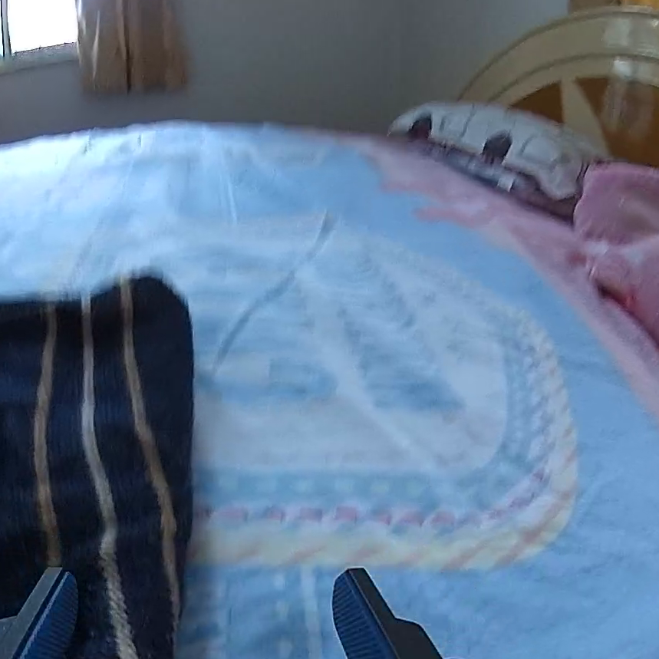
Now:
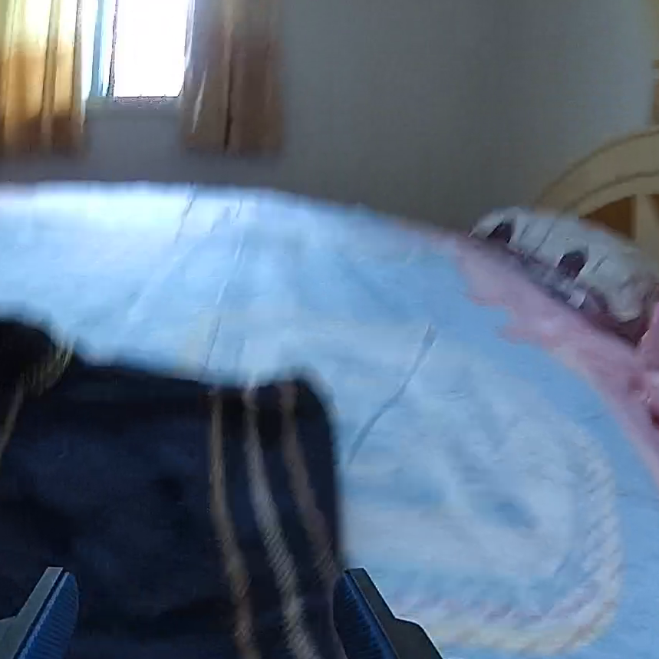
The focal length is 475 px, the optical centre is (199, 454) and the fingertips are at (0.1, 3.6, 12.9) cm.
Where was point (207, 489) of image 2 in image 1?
[33, 414]
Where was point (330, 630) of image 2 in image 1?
[163, 560]
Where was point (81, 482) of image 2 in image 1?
out of view
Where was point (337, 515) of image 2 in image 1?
[195, 422]
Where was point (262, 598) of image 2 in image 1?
[74, 527]
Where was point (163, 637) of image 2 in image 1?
out of view
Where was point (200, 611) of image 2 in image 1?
[13, 552]
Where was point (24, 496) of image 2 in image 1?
out of view
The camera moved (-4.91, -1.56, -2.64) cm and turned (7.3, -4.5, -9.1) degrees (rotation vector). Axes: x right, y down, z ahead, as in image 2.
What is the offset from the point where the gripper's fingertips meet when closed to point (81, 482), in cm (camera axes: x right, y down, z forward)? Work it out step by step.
Same point in image 1: out of view, so can't triangulate
Depth: about 19.7 cm
Right of the camera = (x - centre x) * depth / focal length = (81 - 199) * 19.7 / 475 = -4.9 cm
Down from the camera = (y - centre y) * depth / focal length = (482 - 454) * 19.7 / 475 = 1.2 cm
Offset = (right, down, depth) - fingertips = (-4.9, 1.2, 19.7) - (0.1, 3.6, 12.9) = (-5.0, -2.4, 6.8) cm
Between the fingers? no
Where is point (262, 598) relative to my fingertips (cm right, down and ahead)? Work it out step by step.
Same point in image 1: (74, 527)
Lens distortion: small
Without the rotation = (74, 527) rotated by (-7.3, 4.5, 9.1) degrees = (96, 570)
Disparity in x = 96 - 262 = -166 px
Pixels from centre = 96 - 199 = -103 px
Depth = (focal length * move right - pixels from centre * move ahead) / disparity = (475 * (-4.91) - (-103) * (-2.64)) / (-166) = (-2332.25 - 271.92) / (-166) = -2604.17 / (-166) = 15.7 cm
Right of the camera: about 2.2 cm
Down from the camera: about 4.9 cm
Offset = (right, down, depth) - fingertips = (2.2, 4.9, 15.7) - (0.1, 3.6, 12.9) = (2.1, 1.3, 2.8) cm
Between the fingers? no
